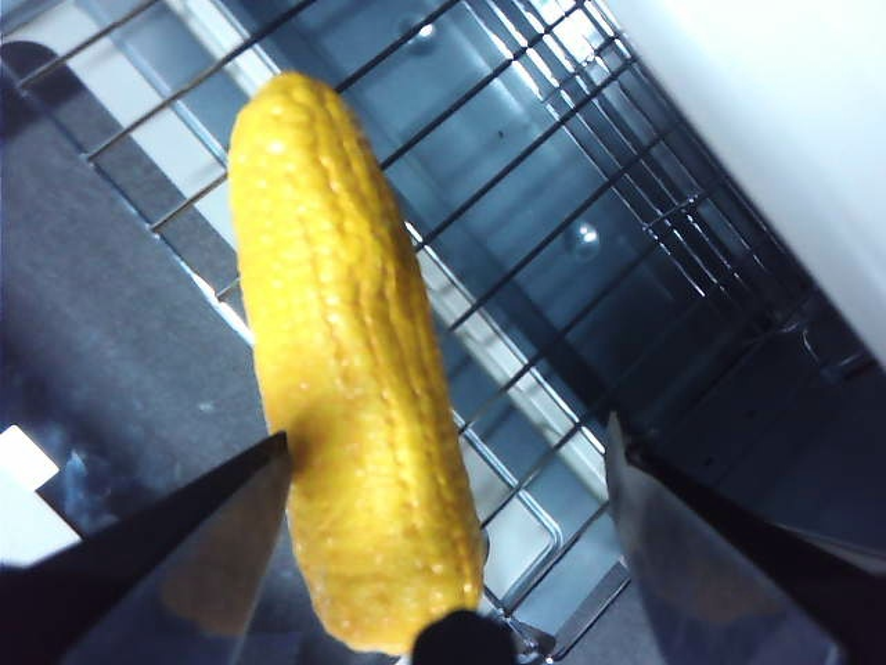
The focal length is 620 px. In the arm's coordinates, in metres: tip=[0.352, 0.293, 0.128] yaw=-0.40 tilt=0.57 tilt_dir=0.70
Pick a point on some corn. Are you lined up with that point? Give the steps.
Corn: pixel (352, 417)
Spot straight below the gripper: (369, 433)
Error right in the picture ~ -0.024 m
Error up in the picture ~ 0.007 m
Picture right, in the arm's axes = (cos(yaw), sin(yaw)) = (cos(-0.40), sin(-0.40)) = (0.921, -0.389)
Picture up, in the arm's axes = (-sin(yaw), cos(yaw)) = (0.389, 0.921)
Move = error right * picture right + error up * picture up = -0.024 * (0.921, -0.389) + 0.007 * (0.389, 0.921) = (-0.019, 0.016) m
Goal = tip + move = (0.352, 0.293) + (-0.019, 0.016) = (0.333, 0.309) m
Length of the move = sqrt((-0.019)**2 + 0.016**2) = 0.025 m
Lined up (within 0.02 m)? 0.025 >= 0.02, so no
